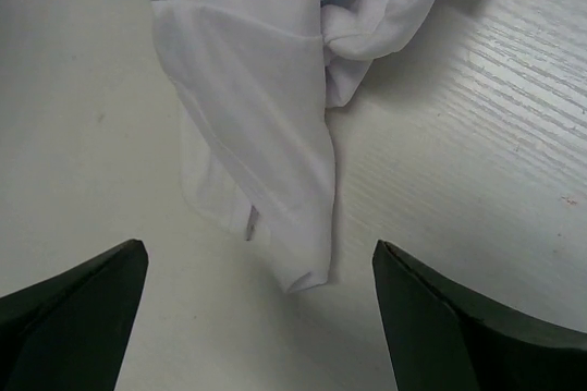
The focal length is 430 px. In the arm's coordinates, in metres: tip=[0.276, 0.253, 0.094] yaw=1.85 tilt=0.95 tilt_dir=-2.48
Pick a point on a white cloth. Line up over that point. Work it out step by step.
White cloth: at (272, 25)
Where the gripper would land: (329, 233)
Offset right in the picture ≈ -0.001 m
Offset up in the picture ≈ 0.083 m
Picture right, in the arm's axes = (cos(yaw), sin(yaw)) = (cos(1.85), sin(1.85)) = (-0.276, 0.961)
Picture up, in the arm's axes = (-sin(yaw), cos(yaw)) = (-0.961, -0.276)
Move = offset right × picture right + offset up × picture up = -0.001 × (-0.276, 0.961) + 0.083 × (-0.961, -0.276) = (-0.079, -0.024) m
New position = tip + move = (0.276, 0.253) + (-0.079, -0.024) = (0.197, 0.229) m
Length of the move = √((-0.079)² + (-0.024)²) = 0.083 m
Lined up to begin with (within 0.02 m)? 0.083 ≥ 0.02, so no
